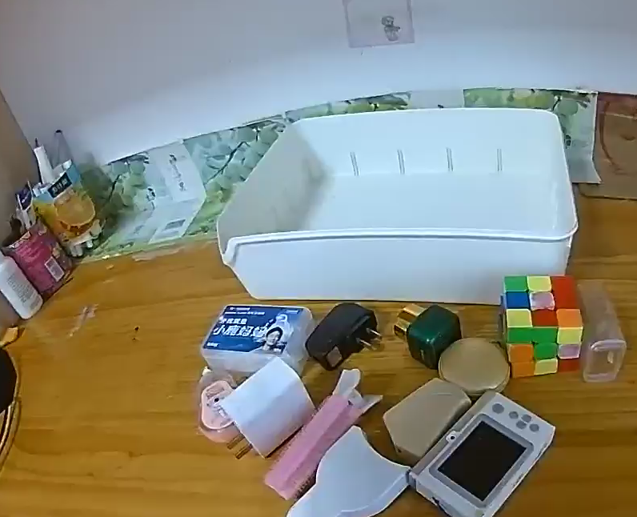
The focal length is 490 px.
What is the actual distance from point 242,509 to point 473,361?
0.202m

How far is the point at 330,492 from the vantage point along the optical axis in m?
0.291

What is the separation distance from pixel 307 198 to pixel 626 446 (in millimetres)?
451

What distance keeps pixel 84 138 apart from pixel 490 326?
62.2 centimetres

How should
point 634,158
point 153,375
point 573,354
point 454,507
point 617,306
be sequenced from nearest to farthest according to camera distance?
point 454,507 → point 573,354 → point 617,306 → point 153,375 → point 634,158

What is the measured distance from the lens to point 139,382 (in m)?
0.450

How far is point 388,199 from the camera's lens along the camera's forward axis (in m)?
0.567

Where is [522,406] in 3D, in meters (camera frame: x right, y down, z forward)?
(0.147, 0.102, 0.320)

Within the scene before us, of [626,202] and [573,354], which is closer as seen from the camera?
[573,354]

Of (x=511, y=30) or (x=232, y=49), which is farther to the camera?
(x=232, y=49)

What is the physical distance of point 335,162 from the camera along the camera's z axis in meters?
0.625

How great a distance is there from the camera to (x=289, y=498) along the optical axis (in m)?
0.300

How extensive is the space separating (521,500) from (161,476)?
0.911 feet

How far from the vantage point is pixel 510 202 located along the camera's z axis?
1.684 ft

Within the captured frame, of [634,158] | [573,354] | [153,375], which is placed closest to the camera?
[573,354]

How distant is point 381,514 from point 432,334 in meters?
0.134

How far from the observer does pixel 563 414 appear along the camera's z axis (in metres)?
0.305

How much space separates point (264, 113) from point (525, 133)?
311 mm

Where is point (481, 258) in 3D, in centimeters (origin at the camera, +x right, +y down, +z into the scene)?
(12.3, -0.3, 36.5)

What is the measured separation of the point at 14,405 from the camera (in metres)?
0.492

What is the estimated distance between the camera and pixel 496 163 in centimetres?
55.2

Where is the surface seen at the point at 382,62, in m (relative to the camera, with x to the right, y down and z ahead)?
(0.065, -0.232, 0.541)

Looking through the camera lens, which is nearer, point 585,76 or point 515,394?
point 515,394
